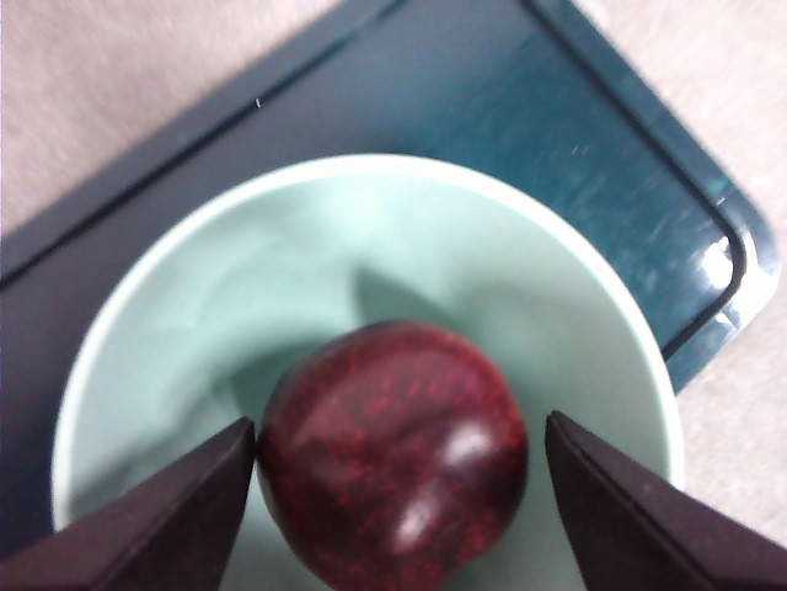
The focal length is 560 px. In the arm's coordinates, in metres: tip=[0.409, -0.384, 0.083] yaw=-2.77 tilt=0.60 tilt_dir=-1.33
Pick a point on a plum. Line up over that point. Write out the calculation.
Plum: at (394, 450)
Where the gripper would land: (407, 430)
Error right in the picture ≈ -0.005 m
Error up in the picture ≈ -0.002 m
Picture right, in the arm's axes = (cos(yaw), sin(yaw)) = (cos(-2.77), sin(-2.77)) = (-0.932, -0.363)
Picture up, in the arm's axes = (-sin(yaw), cos(yaw)) = (0.363, -0.932)
Move = error right · picture right + error up · picture up = -0.005 · (-0.932, -0.363) + (-0.002) · (0.363, -0.932) = (0.004, 0.004) m
New position = tip + move = (0.409, -0.384) + (0.004, 0.004) = (0.413, -0.380) m
Length of the move = √(0.004² + 0.004²) = 0.006 m
Lined up before moving (within 0.02 m)? 0.006 < 0.02, so yes
